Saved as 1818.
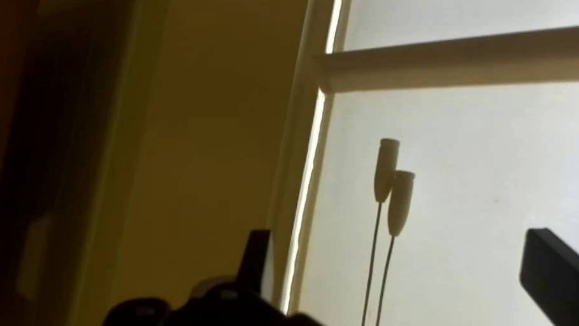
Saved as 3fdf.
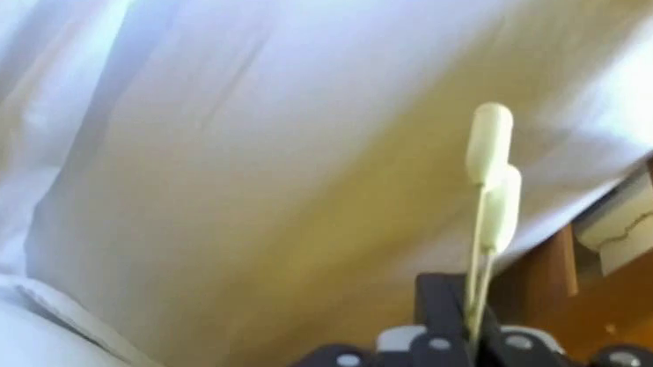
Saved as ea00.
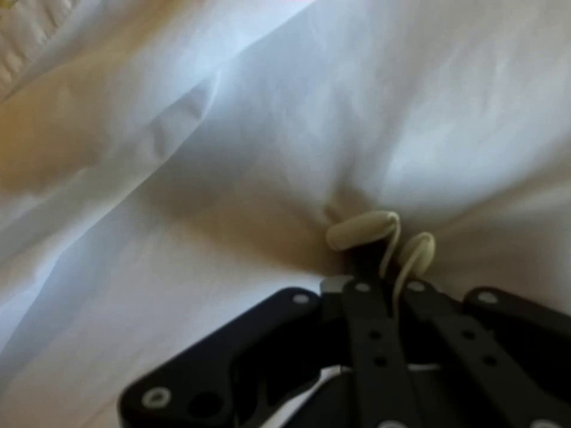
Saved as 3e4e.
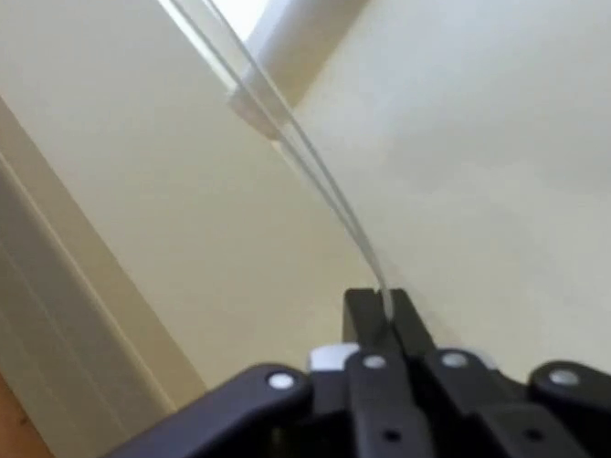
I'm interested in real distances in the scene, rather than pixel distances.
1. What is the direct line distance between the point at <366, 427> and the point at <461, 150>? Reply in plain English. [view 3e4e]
~14.3 cm
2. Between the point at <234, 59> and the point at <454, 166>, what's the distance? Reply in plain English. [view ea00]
I'd say 8.7 cm.
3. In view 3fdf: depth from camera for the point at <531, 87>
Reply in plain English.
It's about 34.7 cm away.
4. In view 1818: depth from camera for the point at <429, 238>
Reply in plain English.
That's 23.0 cm.
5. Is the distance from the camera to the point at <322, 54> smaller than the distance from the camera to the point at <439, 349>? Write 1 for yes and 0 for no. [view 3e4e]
0
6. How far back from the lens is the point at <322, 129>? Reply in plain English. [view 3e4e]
That's 24.6 cm.
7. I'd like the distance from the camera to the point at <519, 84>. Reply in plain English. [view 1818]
Close to 21.0 cm.
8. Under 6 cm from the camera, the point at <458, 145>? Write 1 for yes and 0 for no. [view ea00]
0
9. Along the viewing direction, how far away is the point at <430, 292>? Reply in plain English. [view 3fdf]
Around 15.3 cm.
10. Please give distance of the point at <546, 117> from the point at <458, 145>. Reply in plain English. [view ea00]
Estimated: 2.4 cm.
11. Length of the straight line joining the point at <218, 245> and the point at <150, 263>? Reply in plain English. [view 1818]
Roughly 7.7 cm in a straight line.
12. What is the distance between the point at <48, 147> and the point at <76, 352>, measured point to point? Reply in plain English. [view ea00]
About 12.1 cm apart.
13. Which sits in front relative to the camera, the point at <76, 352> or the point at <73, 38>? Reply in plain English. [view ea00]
I'd say the point at <73, 38>.
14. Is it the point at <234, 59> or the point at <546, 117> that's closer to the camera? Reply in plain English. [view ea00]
The point at <546, 117>, by the look of it.
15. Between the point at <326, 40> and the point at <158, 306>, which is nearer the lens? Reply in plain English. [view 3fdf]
That would be the point at <326, 40>.
